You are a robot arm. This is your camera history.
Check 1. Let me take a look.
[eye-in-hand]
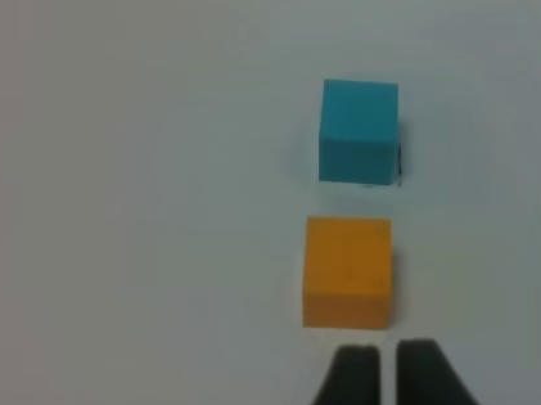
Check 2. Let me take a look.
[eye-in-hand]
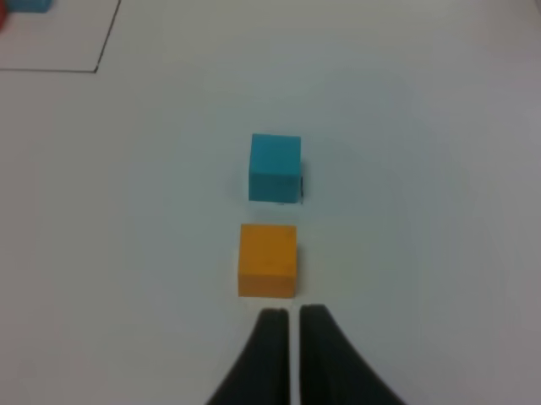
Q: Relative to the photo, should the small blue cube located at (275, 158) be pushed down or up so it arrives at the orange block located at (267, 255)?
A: down
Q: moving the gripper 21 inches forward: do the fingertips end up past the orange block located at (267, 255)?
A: Yes.
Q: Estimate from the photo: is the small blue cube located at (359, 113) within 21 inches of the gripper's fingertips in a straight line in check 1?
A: Yes.
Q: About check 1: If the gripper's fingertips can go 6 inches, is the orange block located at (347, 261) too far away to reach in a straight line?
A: Yes.
